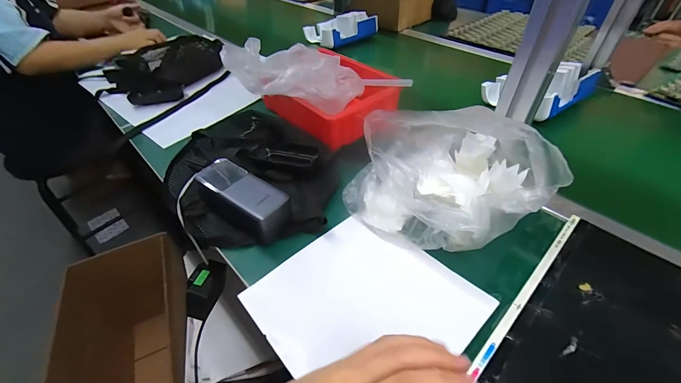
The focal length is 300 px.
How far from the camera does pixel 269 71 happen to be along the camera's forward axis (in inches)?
17.42

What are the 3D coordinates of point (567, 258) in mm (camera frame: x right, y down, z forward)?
(265, 78, 357)

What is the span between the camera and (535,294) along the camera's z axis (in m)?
0.327

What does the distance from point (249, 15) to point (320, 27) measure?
1453mm

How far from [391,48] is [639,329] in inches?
37.31

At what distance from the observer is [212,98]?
2.247 feet

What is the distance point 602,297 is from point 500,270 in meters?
0.098

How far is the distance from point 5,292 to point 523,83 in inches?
67.93

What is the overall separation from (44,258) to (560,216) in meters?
1.703

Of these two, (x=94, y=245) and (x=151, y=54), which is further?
(x=94, y=245)

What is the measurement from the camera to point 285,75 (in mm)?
436

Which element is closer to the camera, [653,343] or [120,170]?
[653,343]

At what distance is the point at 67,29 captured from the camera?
0.942 m

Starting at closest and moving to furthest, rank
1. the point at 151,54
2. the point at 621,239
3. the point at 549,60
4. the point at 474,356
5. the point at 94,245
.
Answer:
the point at 474,356 → the point at 549,60 → the point at 621,239 → the point at 151,54 → the point at 94,245

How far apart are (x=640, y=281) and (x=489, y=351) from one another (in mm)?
198

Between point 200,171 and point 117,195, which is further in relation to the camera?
point 117,195

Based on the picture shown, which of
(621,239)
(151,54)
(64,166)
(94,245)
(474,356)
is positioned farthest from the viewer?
(94,245)

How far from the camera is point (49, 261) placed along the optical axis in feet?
4.043

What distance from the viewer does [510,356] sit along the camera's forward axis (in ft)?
0.933

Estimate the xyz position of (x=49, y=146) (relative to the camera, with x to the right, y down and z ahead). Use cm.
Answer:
(-97.2, -15.0, 101.8)

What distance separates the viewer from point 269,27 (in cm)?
217.1

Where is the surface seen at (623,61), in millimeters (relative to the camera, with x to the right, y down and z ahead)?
(858, -395, 924)

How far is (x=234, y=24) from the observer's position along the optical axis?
2022mm
